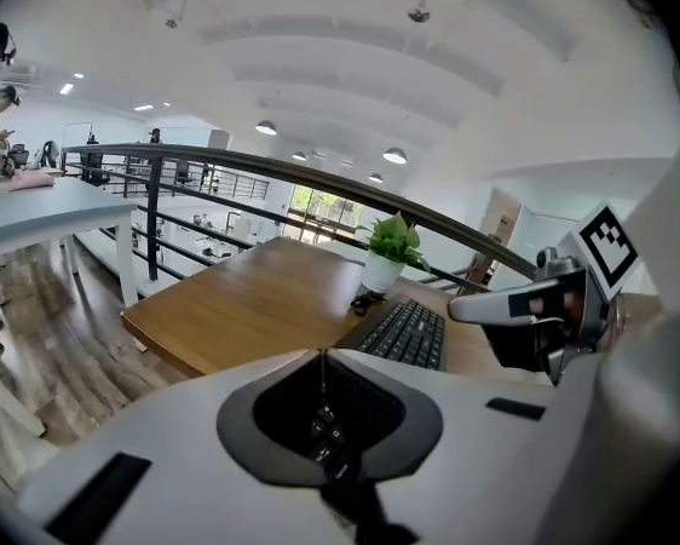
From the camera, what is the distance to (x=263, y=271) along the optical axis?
37.2 centimetres

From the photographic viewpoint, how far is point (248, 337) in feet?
0.680

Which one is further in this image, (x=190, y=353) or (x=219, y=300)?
(x=219, y=300)

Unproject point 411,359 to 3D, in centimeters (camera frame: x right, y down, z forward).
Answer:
(10.6, 12.6, 24.9)

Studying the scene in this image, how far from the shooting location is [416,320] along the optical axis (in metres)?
0.363

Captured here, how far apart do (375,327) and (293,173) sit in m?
0.653

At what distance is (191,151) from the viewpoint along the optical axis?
2.005ft

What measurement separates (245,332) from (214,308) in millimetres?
62

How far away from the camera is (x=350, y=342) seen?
23.8 cm

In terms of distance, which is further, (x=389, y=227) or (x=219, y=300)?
(x=389, y=227)

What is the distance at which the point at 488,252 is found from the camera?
2.421ft

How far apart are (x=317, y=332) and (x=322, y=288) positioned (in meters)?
0.142

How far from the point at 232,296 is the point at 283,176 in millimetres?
596

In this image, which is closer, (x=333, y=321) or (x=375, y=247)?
(x=333, y=321)

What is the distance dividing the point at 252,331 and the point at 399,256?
0.367 m

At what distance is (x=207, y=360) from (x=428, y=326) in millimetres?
381

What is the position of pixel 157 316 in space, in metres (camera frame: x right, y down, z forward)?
(-0.223, 0.059, 0.162)

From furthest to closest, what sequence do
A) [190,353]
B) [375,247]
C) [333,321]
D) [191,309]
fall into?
1. [375,247]
2. [333,321]
3. [191,309]
4. [190,353]

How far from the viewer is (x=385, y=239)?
0.442m

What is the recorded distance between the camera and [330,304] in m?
0.352

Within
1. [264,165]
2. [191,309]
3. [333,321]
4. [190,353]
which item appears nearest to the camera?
[190,353]

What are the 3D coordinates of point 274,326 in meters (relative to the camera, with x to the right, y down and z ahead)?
(-0.092, 0.077, 0.243)

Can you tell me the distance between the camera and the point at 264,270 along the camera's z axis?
14.96 inches
